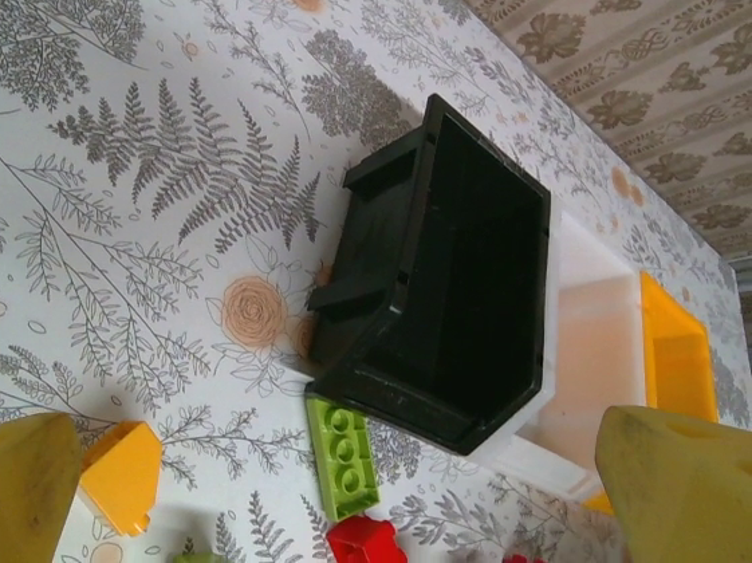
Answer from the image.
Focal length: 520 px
Q1. For alignment with the orange brick at (122,476), would you move the gripper left or right?
A1. left

Q2. For alignment with the black bin at (457,282), would you move the gripper left or right?
A2. right

Q3. How far does the hand need to go straight ahead to be even with the orange brick at (122,476) in cm? Leave out the unit.
A3. 7.2

Q4. In the image, to point at the orange brick at (122,476), up or down for the end effector?
A4. down

Q5. whats the distance gripper tips -> the long green brick at (349,455)
I need it in cm. Leave out the unit.
A5. 21.4

Q6. How far is the black bin at (457,282) beyond where the jaws currently end, along the gripper axis in cm? Leave out the unit.
A6. 26.1

